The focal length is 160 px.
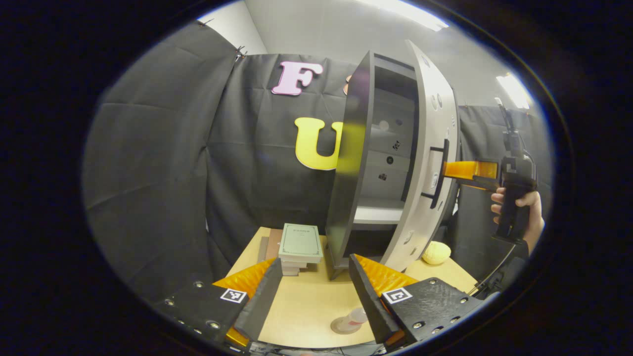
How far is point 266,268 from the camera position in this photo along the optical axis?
0.115 meters

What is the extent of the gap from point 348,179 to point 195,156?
801 millimetres

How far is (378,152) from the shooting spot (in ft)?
2.370

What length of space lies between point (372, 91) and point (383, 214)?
0.482 metres

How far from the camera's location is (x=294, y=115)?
2.822 ft

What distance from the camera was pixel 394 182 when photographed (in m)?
0.757

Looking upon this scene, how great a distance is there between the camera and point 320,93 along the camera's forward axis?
0.862 metres

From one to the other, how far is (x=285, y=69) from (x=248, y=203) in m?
1.040

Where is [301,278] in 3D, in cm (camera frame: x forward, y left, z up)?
(54.5, 5.7, -47.1)

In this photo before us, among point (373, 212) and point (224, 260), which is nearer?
point (373, 212)

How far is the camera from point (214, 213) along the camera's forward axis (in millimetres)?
858

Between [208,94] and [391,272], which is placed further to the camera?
[208,94]

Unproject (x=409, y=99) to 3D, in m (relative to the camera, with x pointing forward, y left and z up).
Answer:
(0.645, -0.524, 0.511)

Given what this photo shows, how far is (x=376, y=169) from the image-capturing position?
73.8 centimetres

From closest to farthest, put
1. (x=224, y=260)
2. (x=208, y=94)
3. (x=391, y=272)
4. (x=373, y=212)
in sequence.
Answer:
(x=391, y=272), (x=373, y=212), (x=208, y=94), (x=224, y=260)

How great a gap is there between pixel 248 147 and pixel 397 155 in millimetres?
823

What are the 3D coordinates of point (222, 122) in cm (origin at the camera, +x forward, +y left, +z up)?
(78.2, 55.9, 39.7)

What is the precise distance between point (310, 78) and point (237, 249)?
1436mm

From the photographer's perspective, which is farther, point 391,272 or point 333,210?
point 333,210

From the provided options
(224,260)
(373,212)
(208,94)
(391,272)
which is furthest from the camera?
(224,260)

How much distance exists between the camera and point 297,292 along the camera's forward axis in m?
0.454

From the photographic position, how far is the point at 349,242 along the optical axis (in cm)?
66.6

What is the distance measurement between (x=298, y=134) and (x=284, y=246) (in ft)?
2.196
